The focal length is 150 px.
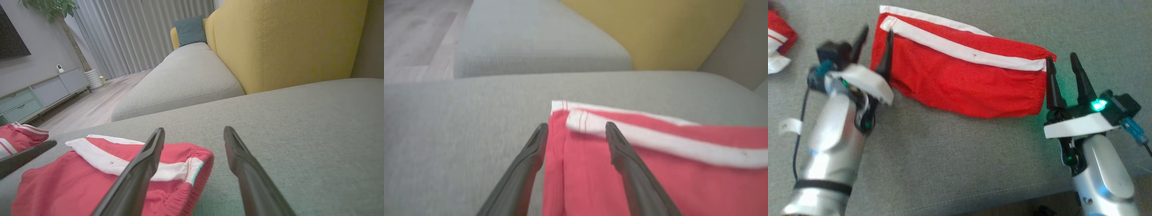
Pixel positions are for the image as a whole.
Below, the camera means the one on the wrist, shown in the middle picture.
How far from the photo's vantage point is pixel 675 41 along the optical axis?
0.469 meters

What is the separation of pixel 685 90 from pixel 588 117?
0.259 metres

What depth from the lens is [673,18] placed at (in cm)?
44.0

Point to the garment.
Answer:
[654, 167]

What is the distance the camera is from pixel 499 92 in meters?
0.194

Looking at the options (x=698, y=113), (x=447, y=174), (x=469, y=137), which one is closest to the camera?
(x=447, y=174)

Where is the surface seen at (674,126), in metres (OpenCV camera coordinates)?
(0.114, 0.014, 0.168)

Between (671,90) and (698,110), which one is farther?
(671,90)

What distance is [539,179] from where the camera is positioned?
0.386 ft

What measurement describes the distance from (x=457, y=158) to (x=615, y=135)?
0.128 m

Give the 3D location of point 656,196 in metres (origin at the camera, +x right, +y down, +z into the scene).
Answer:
(0.031, 0.032, 0.056)

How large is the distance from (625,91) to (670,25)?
38.7 cm

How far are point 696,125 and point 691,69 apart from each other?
1.928 ft

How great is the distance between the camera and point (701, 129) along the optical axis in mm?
166

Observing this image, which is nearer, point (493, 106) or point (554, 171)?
point (554, 171)

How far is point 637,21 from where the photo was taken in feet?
1.782

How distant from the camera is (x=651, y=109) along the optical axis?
0.214 metres

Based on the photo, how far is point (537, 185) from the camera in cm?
11.4
